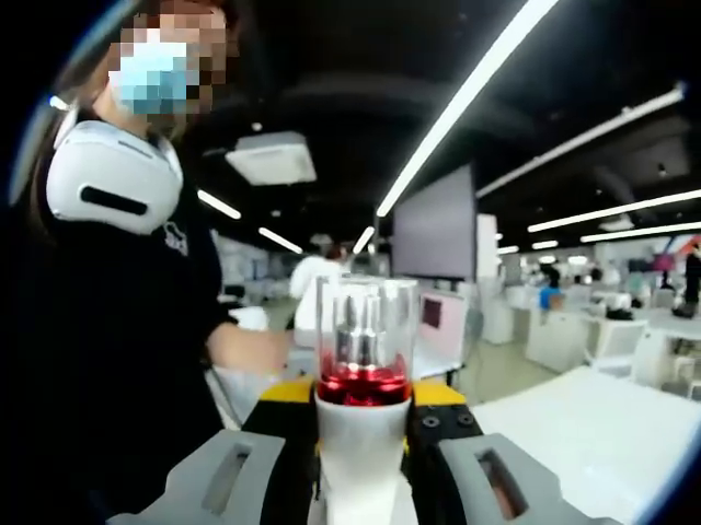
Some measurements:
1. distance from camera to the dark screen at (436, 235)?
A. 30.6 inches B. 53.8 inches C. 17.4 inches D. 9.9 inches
A
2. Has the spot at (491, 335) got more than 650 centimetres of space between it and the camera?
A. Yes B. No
B
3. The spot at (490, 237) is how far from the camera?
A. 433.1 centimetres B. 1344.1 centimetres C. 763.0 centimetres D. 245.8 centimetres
A
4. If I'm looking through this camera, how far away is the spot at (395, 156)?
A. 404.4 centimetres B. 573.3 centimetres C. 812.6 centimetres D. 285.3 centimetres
D
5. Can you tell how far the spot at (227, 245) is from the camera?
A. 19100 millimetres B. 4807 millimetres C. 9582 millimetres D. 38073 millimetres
B
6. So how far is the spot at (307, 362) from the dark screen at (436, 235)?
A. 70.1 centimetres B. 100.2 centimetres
A
